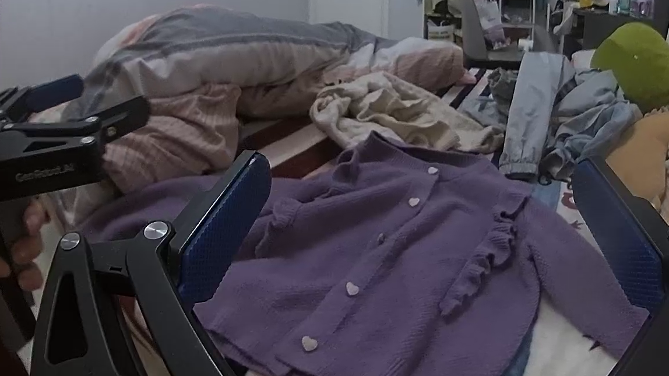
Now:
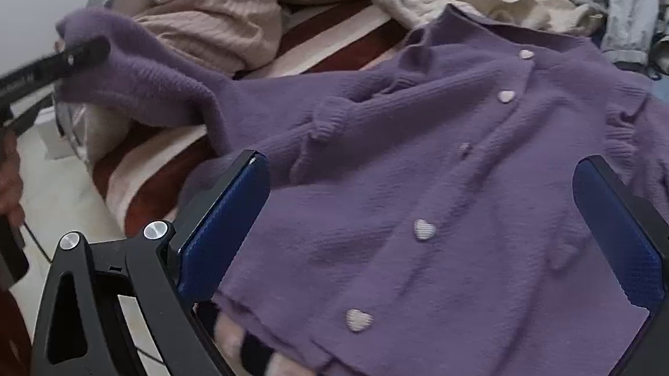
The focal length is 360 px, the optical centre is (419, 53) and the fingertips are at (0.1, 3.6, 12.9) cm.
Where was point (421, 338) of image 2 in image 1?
[352, 356]
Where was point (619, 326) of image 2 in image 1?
[490, 350]
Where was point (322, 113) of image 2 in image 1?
[279, 209]
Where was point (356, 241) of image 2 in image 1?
[305, 294]
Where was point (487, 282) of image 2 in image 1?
[397, 323]
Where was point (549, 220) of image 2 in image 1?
[441, 284]
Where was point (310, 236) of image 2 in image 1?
[273, 290]
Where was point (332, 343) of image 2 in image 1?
[291, 359]
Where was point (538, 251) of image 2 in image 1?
[431, 302]
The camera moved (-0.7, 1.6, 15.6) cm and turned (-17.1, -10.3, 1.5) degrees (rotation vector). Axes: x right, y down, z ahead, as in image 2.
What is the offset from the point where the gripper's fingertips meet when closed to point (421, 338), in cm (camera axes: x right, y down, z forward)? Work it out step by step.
Same point in image 1: (352, 356)
Lens distortion: too large to triangulate
Depth by eye ≈ 19.3 cm
Right of the camera ≈ 0.1 cm
Down from the camera ≈ 20.0 cm
From the fingertips = (right, down, depth) − fingertips = (0.1, 20.0, 19.3) − (0.1, 3.6, 12.9) = (0.0, 16.4, 6.4) cm
Would closing now pinch that exact spot? no
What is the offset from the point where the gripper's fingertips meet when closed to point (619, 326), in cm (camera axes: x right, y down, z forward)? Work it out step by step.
Same point in image 1: (490, 350)
Lens distortion: too large to triangulate
Depth by eye ≈ 17.2 cm
Right of the camera ≈ 14.5 cm
Down from the camera ≈ 19.8 cm
From the fingertips = (right, down, depth) − fingertips = (14.5, 19.8, 17.2) − (0.1, 3.6, 12.9) = (14.4, 16.2, 4.3) cm
Would closing now pinch that exact spot? no
